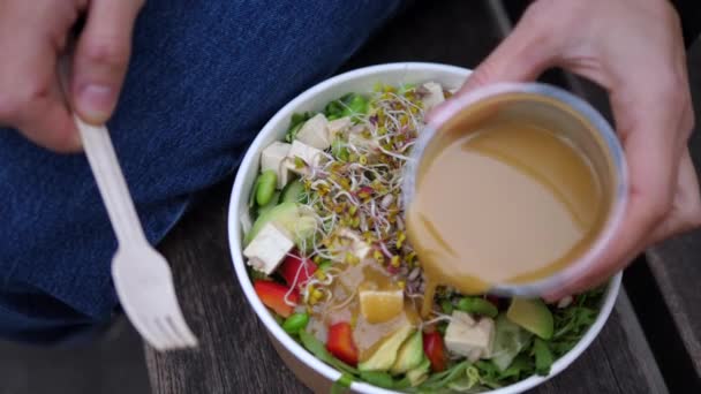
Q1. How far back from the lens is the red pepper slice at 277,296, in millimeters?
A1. 462

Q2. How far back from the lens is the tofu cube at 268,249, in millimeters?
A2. 459

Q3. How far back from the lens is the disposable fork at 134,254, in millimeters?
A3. 416

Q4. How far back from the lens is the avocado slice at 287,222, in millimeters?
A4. 474

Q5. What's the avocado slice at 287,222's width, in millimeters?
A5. 20

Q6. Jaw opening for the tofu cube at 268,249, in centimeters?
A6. 2.0

